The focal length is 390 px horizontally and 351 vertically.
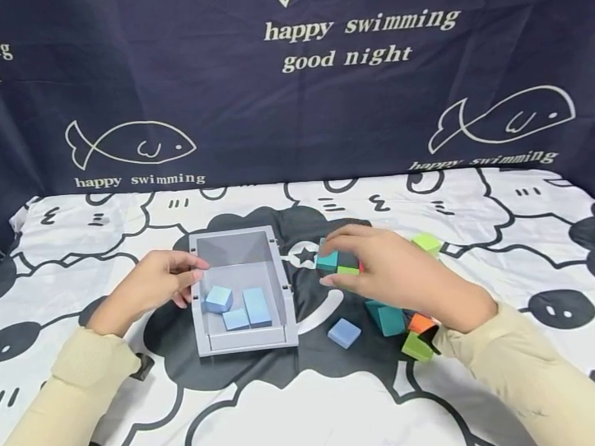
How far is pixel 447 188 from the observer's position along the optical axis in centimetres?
77.7

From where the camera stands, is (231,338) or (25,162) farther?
(25,162)

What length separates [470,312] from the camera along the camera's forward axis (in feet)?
1.237

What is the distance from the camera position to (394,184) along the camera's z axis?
0.769 m

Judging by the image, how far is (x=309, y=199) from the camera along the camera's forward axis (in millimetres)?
736

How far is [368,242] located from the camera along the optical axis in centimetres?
41.8

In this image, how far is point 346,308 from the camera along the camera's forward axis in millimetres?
558

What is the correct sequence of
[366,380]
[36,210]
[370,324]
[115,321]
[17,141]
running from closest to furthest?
[115,321] → [366,380] → [370,324] → [17,141] → [36,210]

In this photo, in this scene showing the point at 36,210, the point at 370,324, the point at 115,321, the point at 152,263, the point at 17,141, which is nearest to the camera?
the point at 115,321

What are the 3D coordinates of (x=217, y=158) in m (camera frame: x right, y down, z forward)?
(-0.142, -0.129, 0.681)

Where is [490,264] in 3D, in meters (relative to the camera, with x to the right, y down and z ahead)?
(0.274, 0.067, 0.636)

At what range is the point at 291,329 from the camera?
1.580 feet

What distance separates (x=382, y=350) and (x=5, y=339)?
50.7cm

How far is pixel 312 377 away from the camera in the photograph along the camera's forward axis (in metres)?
0.480

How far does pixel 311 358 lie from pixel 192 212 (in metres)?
0.351

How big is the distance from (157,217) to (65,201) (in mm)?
211

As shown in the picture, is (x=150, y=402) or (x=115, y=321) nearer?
(x=115, y=321)

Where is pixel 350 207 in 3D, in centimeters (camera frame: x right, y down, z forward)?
(9.1, -3.2, 72.4)

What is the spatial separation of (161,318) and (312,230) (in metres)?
0.293

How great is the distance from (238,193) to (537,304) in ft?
1.569

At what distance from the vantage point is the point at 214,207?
707 mm

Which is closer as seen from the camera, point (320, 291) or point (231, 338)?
point (231, 338)

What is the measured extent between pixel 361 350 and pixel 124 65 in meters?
0.545
